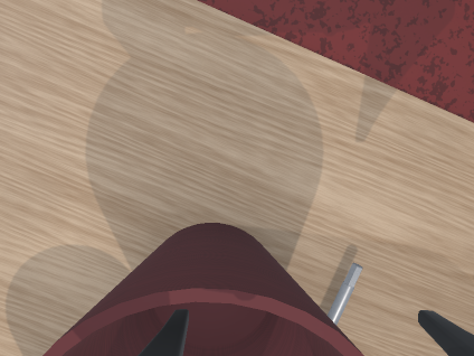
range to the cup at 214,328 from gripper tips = 8 centimetres
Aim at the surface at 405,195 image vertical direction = Up
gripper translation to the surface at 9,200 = 12 centimetres to the left, then 2 centimetres up, then 7 centimetres forward
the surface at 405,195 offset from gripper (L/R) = 6 centimetres to the right
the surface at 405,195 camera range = 17 centimetres
